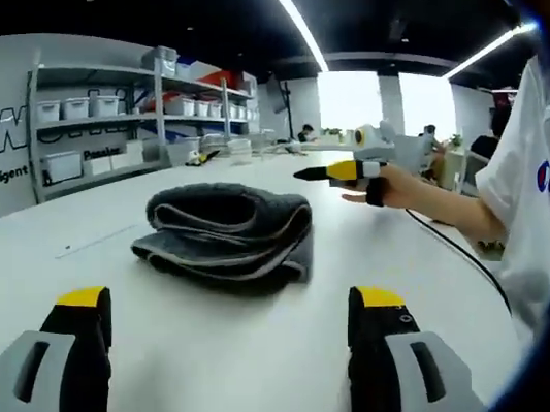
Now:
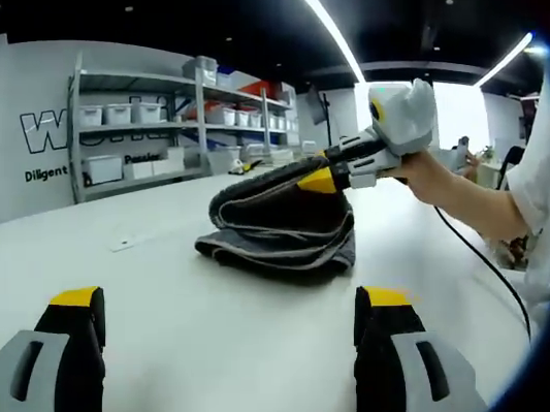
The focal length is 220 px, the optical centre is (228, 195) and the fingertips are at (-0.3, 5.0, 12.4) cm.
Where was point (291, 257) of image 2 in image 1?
[228, 266]
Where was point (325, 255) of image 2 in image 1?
[272, 261]
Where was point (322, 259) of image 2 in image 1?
[268, 266]
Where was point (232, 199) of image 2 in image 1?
[166, 202]
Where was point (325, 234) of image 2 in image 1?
[268, 238]
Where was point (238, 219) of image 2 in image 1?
[175, 221]
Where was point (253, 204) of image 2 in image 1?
[189, 207]
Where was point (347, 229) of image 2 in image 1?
[299, 228]
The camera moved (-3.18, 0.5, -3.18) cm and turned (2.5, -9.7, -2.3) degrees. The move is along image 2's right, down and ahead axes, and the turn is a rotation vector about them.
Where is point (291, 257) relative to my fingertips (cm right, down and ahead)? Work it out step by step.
Match in image 1: (228, 266)
Lens distortion: too large to triangulate
Estimated depth ≈ 21.0 cm
Right of the camera ≈ 6.4 cm
Down from the camera ≈ 6.3 cm
Offset = (right, down, depth) - fingertips = (6.4, 6.3, 21.0) - (-0.3, 5.0, 12.4) = (6.7, 1.3, 8.6) cm
Between the fingers? no
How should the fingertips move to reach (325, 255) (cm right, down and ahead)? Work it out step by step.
Match in image 1: (272, 261)
Lens distortion: too large to triangulate
Estimated depth ≈ 21.9 cm
Right of the camera ≈ 10.7 cm
Down from the camera ≈ 6.6 cm
Offset = (right, down, depth) - fingertips = (10.7, 6.6, 21.9) - (-0.3, 5.0, 12.4) = (11.0, 1.6, 9.5) cm
Between the fingers? no
